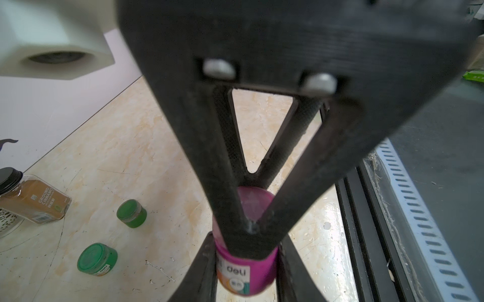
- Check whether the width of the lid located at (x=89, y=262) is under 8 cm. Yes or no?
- yes
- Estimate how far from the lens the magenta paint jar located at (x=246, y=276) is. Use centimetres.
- Approximately 7.6 cm.
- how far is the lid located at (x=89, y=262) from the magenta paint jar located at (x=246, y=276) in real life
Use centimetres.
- Straight line: 27.8 cm.
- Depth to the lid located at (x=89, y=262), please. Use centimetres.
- It's roughly 23.0 cm from the lens.
